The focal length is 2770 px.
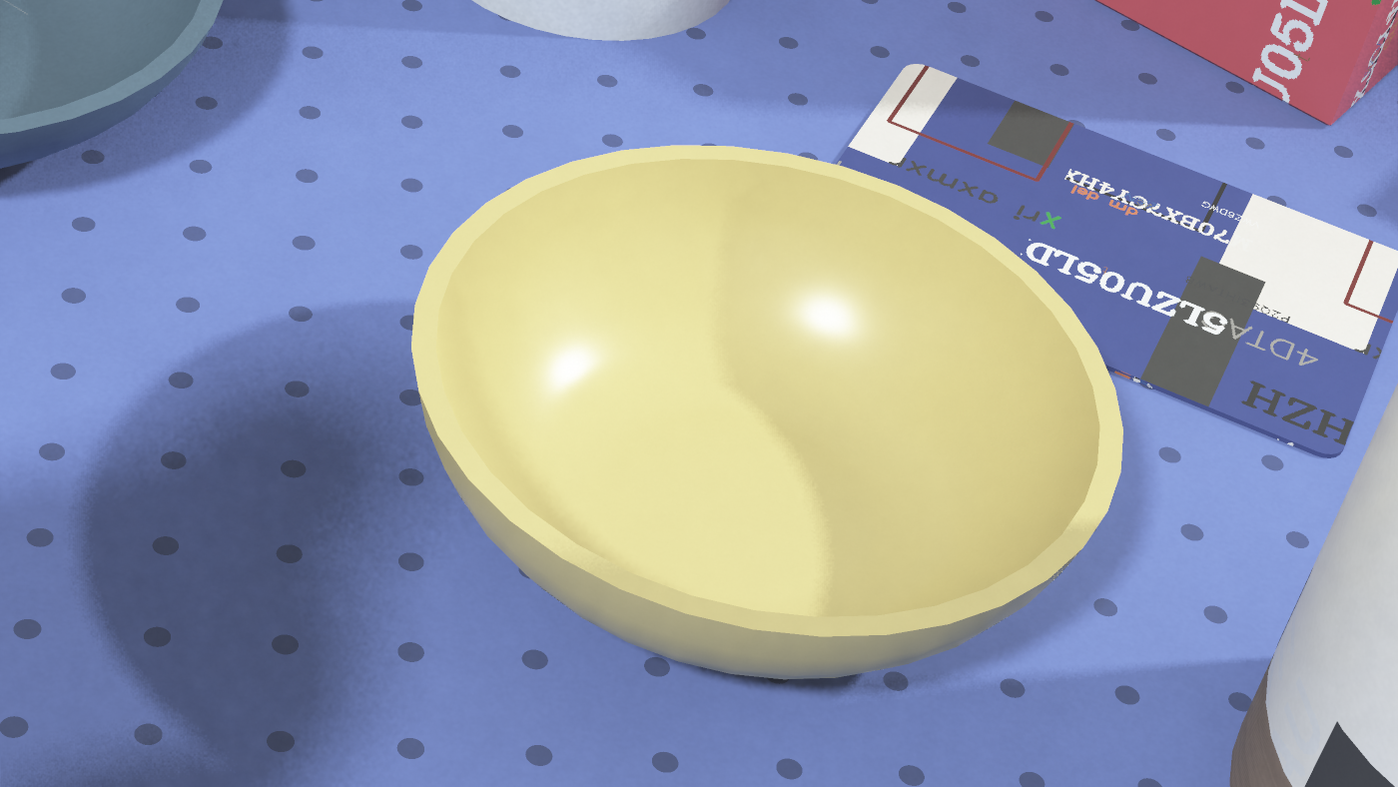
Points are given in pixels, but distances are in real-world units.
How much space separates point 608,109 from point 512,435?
0.085 metres

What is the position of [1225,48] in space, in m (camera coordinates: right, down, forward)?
(0.087, -0.057, 0.459)

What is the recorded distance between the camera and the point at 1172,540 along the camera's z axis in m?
0.374

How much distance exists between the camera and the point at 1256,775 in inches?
13.12

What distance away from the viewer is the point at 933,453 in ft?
1.210

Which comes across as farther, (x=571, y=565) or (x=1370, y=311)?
(x=1370, y=311)

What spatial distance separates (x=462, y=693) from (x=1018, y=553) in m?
0.071

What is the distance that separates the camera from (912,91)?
44.1 centimetres

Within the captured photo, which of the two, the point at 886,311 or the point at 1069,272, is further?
the point at 1069,272

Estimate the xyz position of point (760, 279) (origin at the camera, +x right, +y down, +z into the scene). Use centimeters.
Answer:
(0.8, -1.6, 37.9)

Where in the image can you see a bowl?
(762, 408)

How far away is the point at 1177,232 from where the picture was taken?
425 millimetres

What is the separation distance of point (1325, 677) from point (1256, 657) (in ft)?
0.148

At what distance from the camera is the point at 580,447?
0.362 meters

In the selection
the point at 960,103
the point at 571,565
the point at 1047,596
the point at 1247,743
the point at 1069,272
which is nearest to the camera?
the point at 571,565

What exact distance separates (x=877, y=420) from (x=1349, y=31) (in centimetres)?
12.3

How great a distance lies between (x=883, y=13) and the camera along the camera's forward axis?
457 millimetres

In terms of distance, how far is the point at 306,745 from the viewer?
12.70 inches
